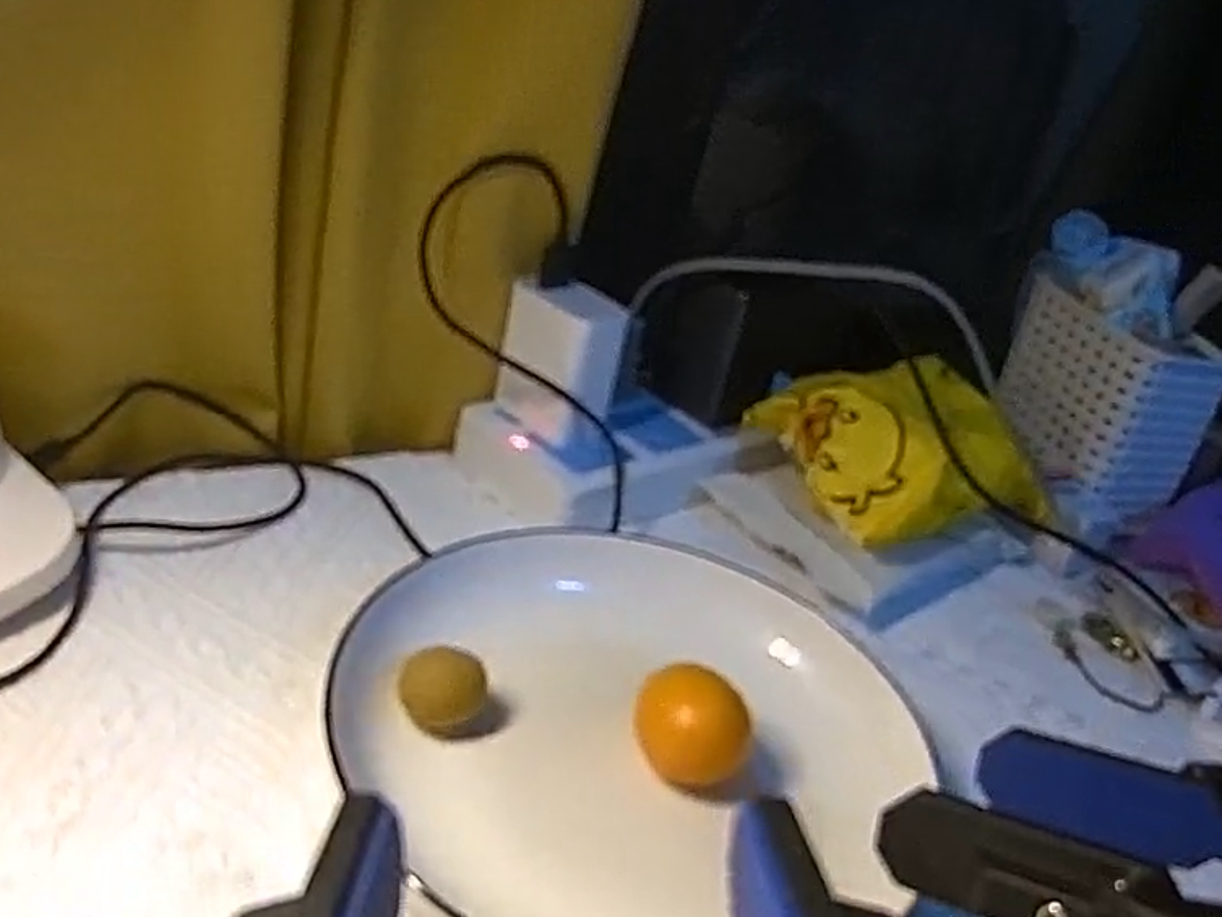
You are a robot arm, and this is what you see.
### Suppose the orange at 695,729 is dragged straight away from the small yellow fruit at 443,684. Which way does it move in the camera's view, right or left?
Right.

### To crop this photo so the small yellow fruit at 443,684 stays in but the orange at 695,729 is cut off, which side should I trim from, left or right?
Right.

